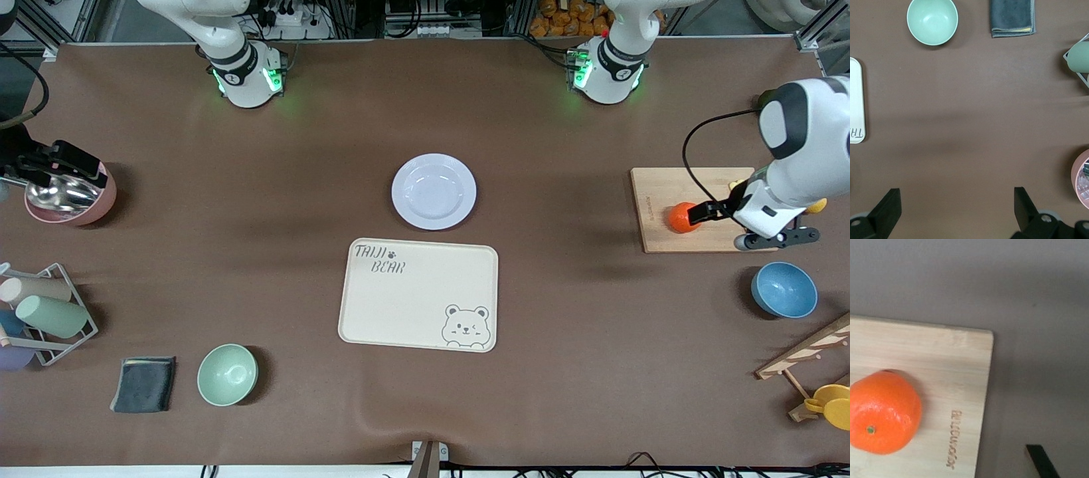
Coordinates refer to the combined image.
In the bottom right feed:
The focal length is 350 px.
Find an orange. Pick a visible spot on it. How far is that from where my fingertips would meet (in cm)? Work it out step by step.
Where the fingertips would meet: at (921, 463), depth ≈ 16.4 cm
Orange: at (880, 413), depth ≈ 30.4 cm
Ahead = object depth - fingertip depth = 30.4 - 16.4 = 14.0 cm
Right of the fingertips ≈ -4.5 cm
Down from the fingertips ≈ 0.9 cm
Distance = √(ahead² + right² + down²) = √(14.0² + (-4.5)² + 0.9²) = 14.7 cm
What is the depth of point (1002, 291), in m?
0.335
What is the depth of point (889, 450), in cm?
31.7
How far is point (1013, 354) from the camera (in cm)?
35.0
